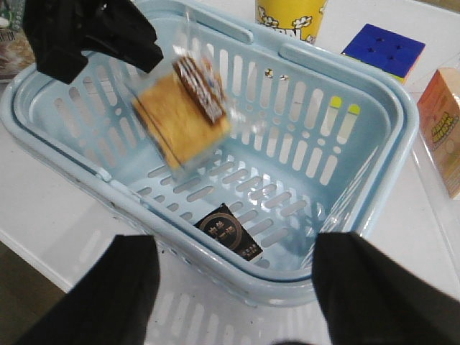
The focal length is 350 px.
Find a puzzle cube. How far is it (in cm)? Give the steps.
Pixel: (381, 47)
Opposite edges: (356, 35), (414, 63)
Size in pixels = √((414 − 356)² + (63 − 35)²) = 64 px
Actual size ≈ 8.8 cm
Distance from the camera = focal length × actual size / size in pixels = 350 × 8.8 / 64 = 48.1 cm
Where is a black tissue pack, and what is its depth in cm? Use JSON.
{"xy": [228, 230], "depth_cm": 39.3}
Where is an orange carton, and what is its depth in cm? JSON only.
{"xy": [442, 129], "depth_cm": 46.2}
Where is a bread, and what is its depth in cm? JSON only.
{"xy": [183, 118], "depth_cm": 36.7}
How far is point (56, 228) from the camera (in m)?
0.435
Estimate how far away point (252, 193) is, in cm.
45.3
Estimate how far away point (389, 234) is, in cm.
42.8
